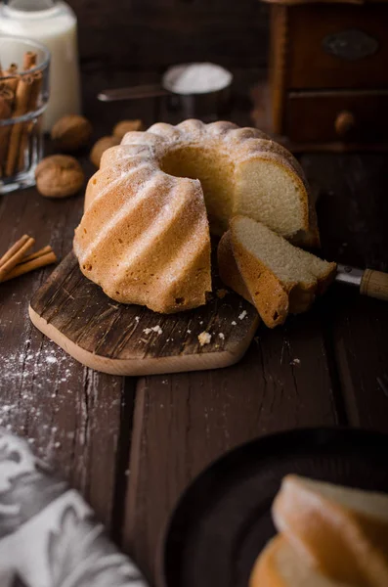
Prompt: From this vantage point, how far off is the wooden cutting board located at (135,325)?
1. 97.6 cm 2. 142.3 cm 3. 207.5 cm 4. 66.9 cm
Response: 1

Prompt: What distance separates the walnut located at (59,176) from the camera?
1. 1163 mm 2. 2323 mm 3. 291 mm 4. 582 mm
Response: 1

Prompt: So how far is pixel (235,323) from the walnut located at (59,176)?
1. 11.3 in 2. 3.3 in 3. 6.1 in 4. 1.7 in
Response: 1

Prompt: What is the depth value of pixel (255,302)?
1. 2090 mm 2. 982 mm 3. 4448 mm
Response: 2

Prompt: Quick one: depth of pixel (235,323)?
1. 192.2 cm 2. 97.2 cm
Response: 2

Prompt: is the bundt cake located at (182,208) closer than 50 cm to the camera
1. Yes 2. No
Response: 2

